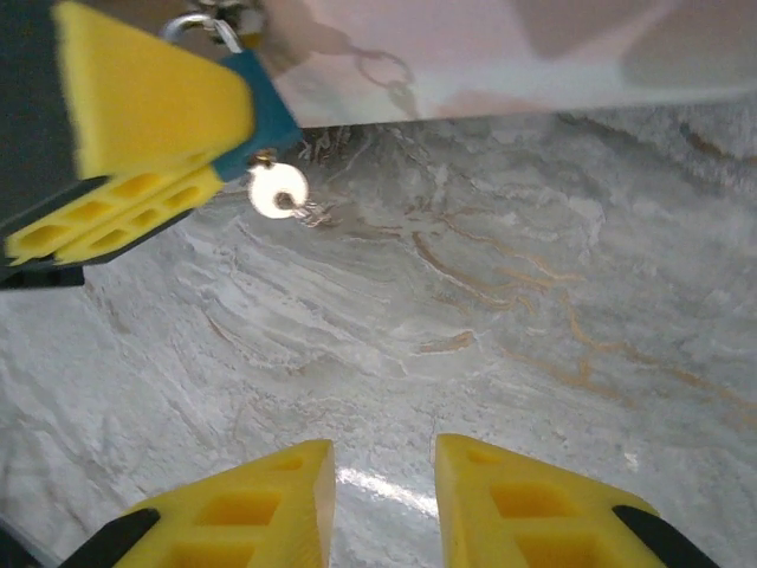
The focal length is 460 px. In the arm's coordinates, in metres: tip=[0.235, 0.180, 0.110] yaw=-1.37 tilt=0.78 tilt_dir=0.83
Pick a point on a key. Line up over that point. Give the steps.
Key: at (276, 189)
Going straight down, the gripper lands at: (513, 408)
Gap right in the picture ~ -0.027 m
Gap up in the picture ~ 0.061 m
Picture right, in the arm's axes = (cos(yaw), sin(yaw)) = (cos(-1.37), sin(-1.37)) = (0.199, -0.980)
Picture up, in the arm's axes = (-sin(yaw), cos(yaw)) = (0.980, 0.199)
Move = gap right * picture right + gap up * picture up = -0.027 * (0.199, -0.980) + 0.061 * (0.980, 0.199) = (0.054, 0.039) m
Goal = tip + move = (0.235, 0.180) + (0.054, 0.039) = (0.289, 0.219) m
Distance to move = sqrt(0.054**2 + 0.039**2) = 0.067 m
Lined up to begin with (within 0.02 m)? 0.067 >= 0.02, so no
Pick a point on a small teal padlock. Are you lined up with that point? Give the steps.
Small teal padlock: at (267, 114)
Going straight down, the gripper lands at: (513, 408)
Gap right in the picture ~ -0.027 m
Gap up in the picture ~ 0.079 m
Picture right, in the arm's axes = (cos(yaw), sin(yaw)) = (cos(-1.37), sin(-1.37)) = (0.199, -0.980)
Picture up, in the arm's axes = (-sin(yaw), cos(yaw)) = (0.980, 0.199)
Move = gap right * picture right + gap up * picture up = -0.027 * (0.199, -0.980) + 0.079 * (0.980, 0.199) = (0.072, 0.042) m
Goal = tip + move = (0.235, 0.180) + (0.072, 0.042) = (0.307, 0.222) m
Distance to move = sqrt(0.072**2 + 0.042**2) = 0.083 m
Lined up (within 0.02 m)? 0.083 >= 0.02, so no
